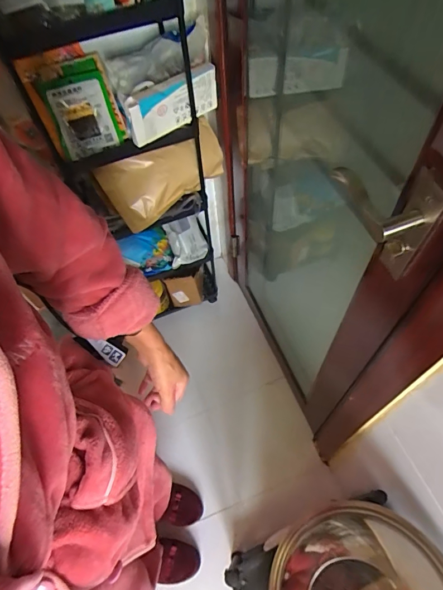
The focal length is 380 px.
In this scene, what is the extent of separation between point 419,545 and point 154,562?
1.816 feet

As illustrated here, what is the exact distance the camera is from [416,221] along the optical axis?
1.327ft

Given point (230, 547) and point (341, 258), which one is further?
point (341, 258)

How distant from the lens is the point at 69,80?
799 millimetres

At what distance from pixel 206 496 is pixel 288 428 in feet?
1.08

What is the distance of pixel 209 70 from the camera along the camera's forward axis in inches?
31.80

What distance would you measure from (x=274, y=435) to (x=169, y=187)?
0.84 m

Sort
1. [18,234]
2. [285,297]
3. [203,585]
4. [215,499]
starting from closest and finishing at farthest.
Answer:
[18,234] < [203,585] < [215,499] < [285,297]

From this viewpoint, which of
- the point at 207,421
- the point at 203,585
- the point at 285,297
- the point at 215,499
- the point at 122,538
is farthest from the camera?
the point at 285,297

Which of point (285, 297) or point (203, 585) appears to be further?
point (285, 297)

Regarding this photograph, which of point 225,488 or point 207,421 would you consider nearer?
point 225,488

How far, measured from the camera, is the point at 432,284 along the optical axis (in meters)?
0.46

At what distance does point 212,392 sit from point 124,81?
3.209 feet

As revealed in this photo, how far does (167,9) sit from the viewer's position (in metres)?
0.68

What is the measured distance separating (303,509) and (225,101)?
111.2 centimetres

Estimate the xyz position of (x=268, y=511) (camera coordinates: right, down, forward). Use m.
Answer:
(0.135, 0.626, 1.108)

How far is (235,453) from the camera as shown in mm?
1232

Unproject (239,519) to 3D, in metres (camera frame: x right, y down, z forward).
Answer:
(0.051, 0.648, 1.107)

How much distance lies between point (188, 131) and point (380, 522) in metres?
0.86

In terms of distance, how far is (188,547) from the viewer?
1.06 meters

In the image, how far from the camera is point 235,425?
1.29 m

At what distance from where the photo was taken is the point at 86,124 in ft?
2.69

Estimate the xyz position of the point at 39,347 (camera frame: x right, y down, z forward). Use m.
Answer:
(-0.120, 0.035, 0.252)
